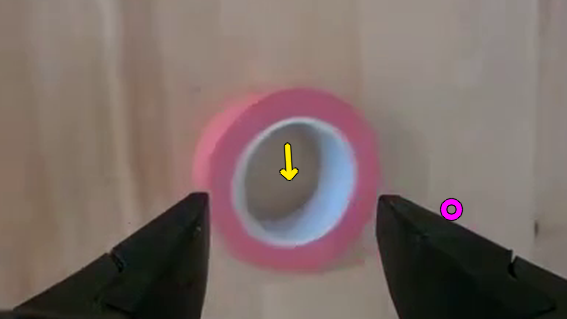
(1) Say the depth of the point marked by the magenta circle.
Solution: 8.4 inches.
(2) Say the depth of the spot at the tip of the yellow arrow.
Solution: 7.2 inches.
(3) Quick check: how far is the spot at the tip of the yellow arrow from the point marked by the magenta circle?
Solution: 3.1 inches.
